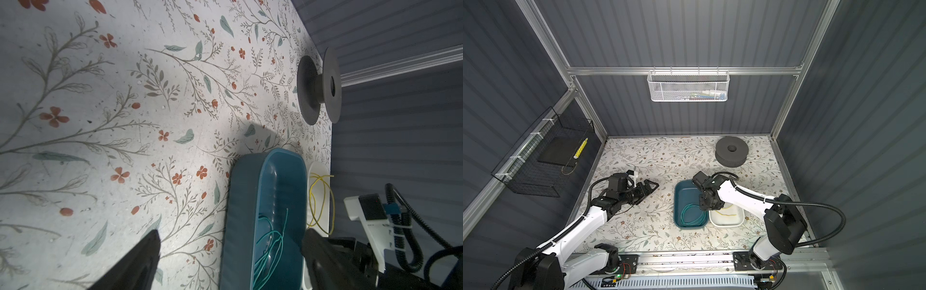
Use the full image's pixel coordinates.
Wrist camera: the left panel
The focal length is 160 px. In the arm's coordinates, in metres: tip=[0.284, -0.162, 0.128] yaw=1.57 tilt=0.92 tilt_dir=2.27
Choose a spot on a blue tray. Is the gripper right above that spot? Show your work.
Blue tray: at (245, 201)
Where the gripper would land: (153, 202)
Gap right in the image ≈ 0.102 m
Gap up in the image ≈ -0.010 m
Image right, in the arm's axes = (cos(yaw), sin(yaw)) = (cos(1.57), sin(1.57)) = (0.001, 1.000)
Image up, in the arm's axes = (-sin(yaw), cos(yaw)) = (-1.000, 0.001)
Move = gap right × image right + gap up × image up = 0.102 × (0.001, 1.000) + (-0.010) × (-1.000, 0.001) = (0.010, 0.102) m
New position = tip + move = (0.284, -0.162) + (0.010, 0.102) = (0.294, -0.060) m
Distance to move = √(0.010² + 0.102²) = 0.102 m
Lined up (within 0.02 m)? 0.102 ≥ 0.02, so no
